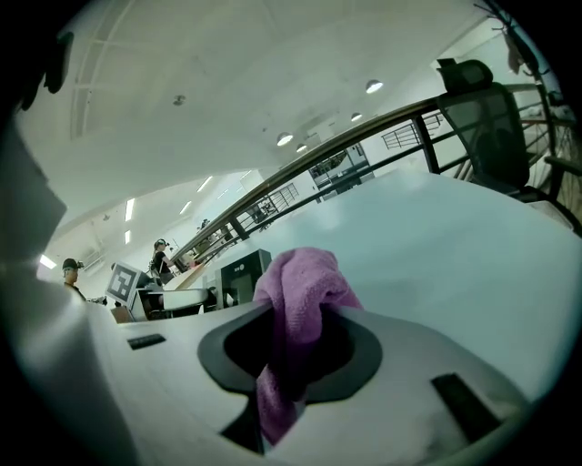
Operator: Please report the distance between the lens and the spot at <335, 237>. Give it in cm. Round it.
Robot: 34 cm
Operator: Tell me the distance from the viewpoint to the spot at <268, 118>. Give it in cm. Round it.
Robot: 350 cm
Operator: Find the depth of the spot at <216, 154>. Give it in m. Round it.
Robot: 2.90 m
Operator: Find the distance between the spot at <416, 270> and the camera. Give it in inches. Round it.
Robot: 5 in
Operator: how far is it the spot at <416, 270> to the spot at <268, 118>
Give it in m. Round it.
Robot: 4.89 m
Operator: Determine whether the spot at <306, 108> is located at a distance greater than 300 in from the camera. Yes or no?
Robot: No
